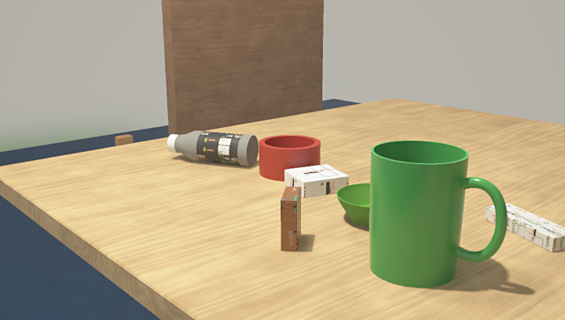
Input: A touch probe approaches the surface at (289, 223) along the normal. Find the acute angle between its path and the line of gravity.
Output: roughly 90°
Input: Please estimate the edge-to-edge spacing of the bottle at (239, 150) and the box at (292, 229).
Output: roughly 10.4in
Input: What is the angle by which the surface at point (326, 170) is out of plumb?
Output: roughly 90°
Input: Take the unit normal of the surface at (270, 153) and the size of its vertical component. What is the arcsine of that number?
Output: roughly 0°
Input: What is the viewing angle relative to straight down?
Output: roughly 75°
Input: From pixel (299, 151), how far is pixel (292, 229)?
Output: roughly 9.8in
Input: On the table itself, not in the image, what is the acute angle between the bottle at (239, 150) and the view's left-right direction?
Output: roughly 20°
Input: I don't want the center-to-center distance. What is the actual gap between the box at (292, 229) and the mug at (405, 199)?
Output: roughly 3.0in
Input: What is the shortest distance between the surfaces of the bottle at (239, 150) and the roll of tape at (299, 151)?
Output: roughly 0.8in
